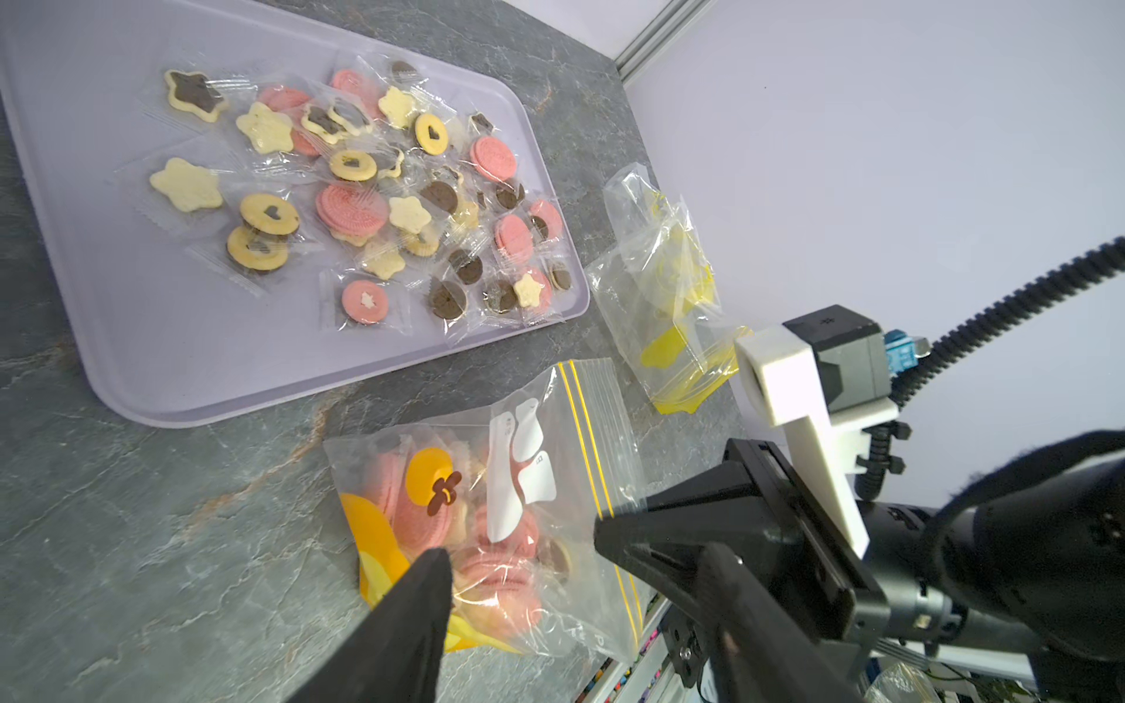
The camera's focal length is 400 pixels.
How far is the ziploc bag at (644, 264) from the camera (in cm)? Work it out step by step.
Real size ≈ 27.2 cm
Opposite edges: (605, 186), (710, 393)
Apparent size = √((710 − 605)² + (393 − 186)²) = 232 px
Distance = focal length × real size ÷ apparent size = 400 × 27.2 ÷ 232 = 46.9 cm
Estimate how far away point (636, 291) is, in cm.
45.1
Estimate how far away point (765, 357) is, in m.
0.13
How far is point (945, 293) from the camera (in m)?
0.53
